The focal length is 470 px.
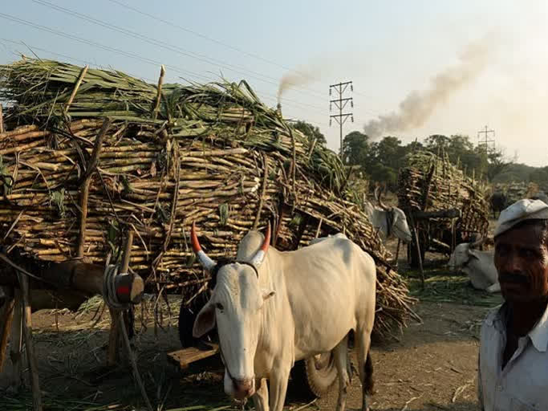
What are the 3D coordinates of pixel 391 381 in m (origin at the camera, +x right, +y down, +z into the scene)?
(1.33, 1.99, 5.28)

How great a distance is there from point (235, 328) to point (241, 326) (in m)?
0.04

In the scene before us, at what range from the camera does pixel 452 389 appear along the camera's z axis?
5.09m

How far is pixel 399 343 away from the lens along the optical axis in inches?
255

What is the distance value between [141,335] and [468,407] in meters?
4.44

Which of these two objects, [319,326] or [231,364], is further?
[319,326]

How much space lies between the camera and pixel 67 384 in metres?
5.05

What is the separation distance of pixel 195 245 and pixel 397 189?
10043mm

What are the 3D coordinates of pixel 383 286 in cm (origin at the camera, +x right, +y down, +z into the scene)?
(134, 99, 570)

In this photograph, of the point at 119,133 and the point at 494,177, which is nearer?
the point at 119,133

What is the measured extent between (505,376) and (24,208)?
297cm

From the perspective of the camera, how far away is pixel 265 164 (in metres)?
4.38

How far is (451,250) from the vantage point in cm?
1277

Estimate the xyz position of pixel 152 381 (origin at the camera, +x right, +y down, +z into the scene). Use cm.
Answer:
(-125, 182, 481)

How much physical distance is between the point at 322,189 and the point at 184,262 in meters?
1.91

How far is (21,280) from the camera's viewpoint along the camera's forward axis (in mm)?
3282

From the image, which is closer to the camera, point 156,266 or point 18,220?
point 18,220

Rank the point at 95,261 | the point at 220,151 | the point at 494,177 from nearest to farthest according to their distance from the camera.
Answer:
the point at 95,261 → the point at 220,151 → the point at 494,177

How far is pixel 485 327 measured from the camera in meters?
1.82

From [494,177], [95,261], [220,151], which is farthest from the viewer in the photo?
[494,177]

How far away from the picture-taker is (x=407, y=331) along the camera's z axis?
6961 mm

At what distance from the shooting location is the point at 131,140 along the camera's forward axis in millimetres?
3626

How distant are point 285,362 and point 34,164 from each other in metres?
2.28
